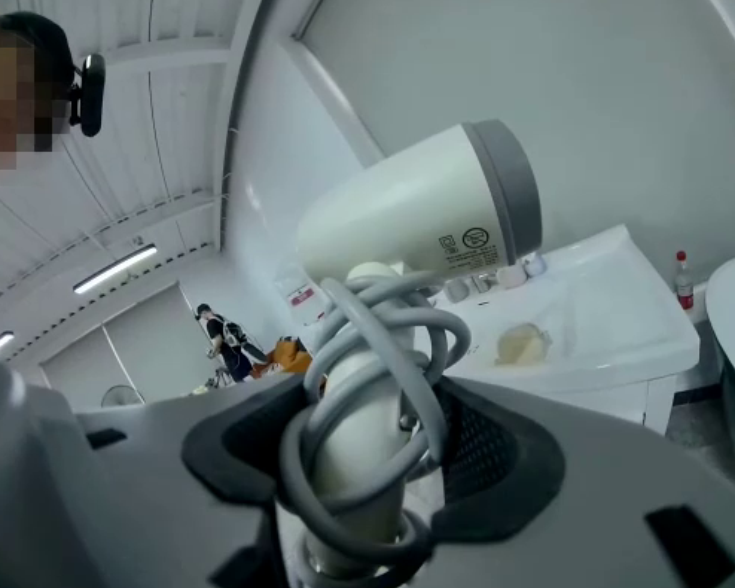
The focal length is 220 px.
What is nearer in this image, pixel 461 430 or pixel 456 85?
pixel 461 430

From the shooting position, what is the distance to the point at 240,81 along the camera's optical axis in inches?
48.92

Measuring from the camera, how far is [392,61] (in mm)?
720

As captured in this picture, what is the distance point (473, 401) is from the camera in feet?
0.228

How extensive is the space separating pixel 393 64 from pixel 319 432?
1286 millimetres

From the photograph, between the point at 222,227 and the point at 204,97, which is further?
the point at 222,227

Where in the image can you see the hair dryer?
(417, 218)

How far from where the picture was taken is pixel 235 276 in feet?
12.977

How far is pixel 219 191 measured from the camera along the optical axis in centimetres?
237.4

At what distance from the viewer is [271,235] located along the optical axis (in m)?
2.084

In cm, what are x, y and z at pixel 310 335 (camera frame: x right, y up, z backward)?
(-47.5, -35.1, -183.8)

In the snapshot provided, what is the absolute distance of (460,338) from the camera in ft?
0.294

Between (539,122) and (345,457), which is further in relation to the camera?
(539,122)

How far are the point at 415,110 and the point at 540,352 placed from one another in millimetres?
1051

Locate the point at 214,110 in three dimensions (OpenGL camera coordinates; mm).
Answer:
(-1408, 1628, -1406)

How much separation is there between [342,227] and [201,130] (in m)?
2.617

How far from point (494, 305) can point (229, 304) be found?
4318mm

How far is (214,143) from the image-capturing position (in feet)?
5.296
